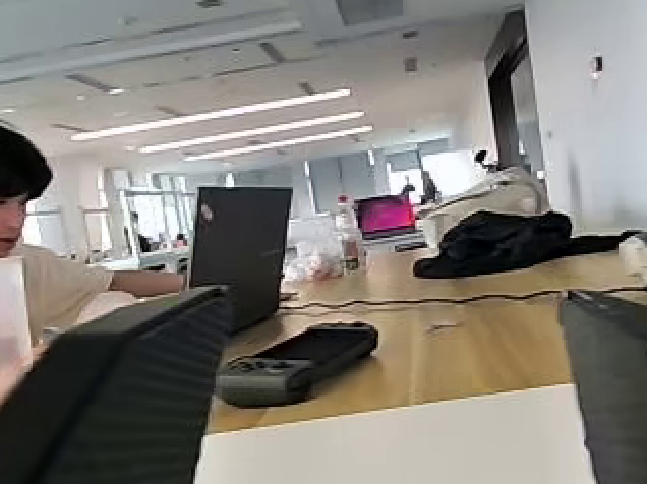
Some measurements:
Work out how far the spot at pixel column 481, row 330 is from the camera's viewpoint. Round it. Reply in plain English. The depth of the spot at pixel column 481, row 330 is 28 inches.
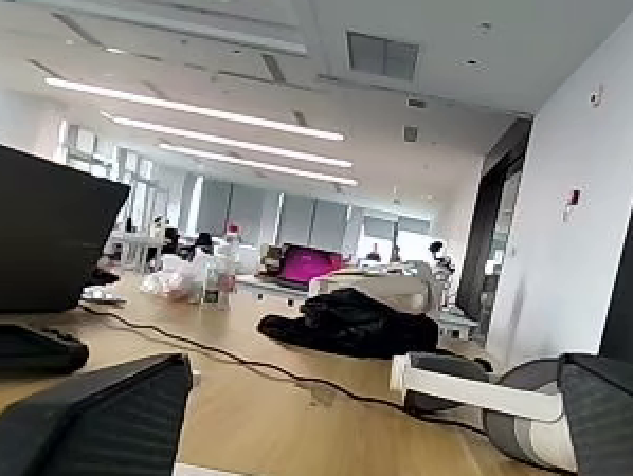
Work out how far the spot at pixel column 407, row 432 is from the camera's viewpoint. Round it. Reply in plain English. The depth of the spot at pixel column 407, row 432 is 25 inches.
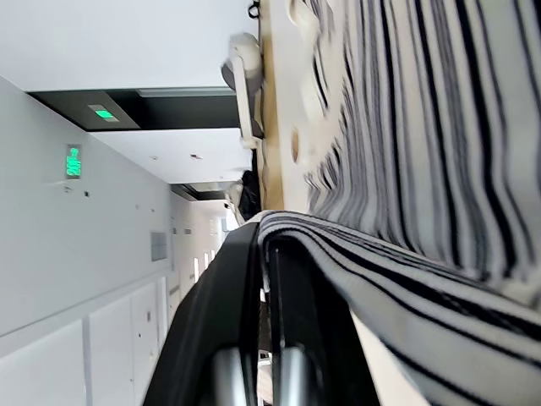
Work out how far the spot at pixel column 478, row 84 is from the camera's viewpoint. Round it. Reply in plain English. The depth of the spot at pixel column 478, row 84 is 3 inches.
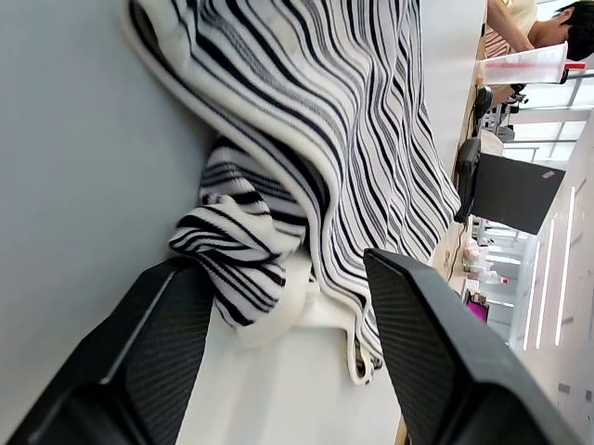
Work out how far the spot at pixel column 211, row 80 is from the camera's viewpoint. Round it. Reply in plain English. The depth of the spot at pixel column 211, row 80 is 3 inches.
